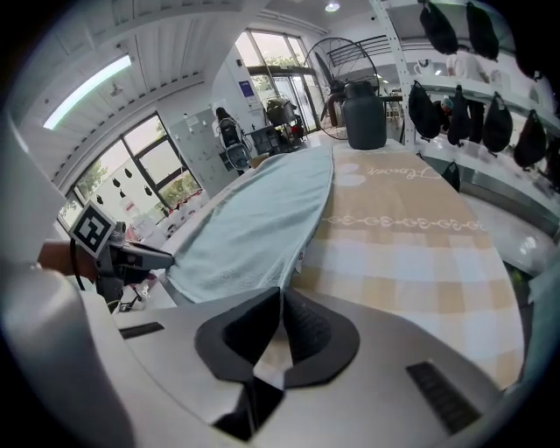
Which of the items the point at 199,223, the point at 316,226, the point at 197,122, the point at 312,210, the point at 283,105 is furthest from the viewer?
the point at 283,105

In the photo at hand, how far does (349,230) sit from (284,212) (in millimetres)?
104

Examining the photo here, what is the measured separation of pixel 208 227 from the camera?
0.880ft

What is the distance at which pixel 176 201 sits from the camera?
270.3cm

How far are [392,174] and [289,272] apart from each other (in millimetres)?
282

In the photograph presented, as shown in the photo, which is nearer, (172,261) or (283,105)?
(172,261)

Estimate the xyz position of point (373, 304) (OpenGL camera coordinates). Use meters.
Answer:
(0.077, -0.071, -0.088)

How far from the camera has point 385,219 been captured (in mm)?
149

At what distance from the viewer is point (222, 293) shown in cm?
14.0

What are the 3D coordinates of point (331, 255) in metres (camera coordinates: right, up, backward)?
(0.056, -0.038, -0.142)

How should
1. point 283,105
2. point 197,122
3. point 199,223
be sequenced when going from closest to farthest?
point 199,223 → point 197,122 → point 283,105

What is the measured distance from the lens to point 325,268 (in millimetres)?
133

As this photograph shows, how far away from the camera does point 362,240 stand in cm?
14.1

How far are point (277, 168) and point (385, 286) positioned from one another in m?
0.44

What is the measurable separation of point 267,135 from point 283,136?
0.50 m

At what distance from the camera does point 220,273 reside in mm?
154

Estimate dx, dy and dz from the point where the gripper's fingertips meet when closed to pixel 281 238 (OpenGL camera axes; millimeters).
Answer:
(6, 30, -75)

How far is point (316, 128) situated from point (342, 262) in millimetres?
6310

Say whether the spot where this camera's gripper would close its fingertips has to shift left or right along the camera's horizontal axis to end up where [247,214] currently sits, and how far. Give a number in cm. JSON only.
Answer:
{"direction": "left", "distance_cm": 6.0}

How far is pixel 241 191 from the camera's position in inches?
15.44

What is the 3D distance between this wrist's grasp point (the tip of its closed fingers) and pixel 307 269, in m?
0.05

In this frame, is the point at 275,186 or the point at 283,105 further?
the point at 283,105

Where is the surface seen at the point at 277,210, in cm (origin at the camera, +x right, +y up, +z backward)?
(-0.7, 2.0, -22.7)

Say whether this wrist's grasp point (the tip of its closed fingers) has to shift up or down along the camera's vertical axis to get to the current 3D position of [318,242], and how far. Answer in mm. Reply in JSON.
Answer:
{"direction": "up", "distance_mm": 26}

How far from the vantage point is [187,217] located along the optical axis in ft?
8.39

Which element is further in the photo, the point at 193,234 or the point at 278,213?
the point at 193,234

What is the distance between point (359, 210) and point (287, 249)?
123 millimetres
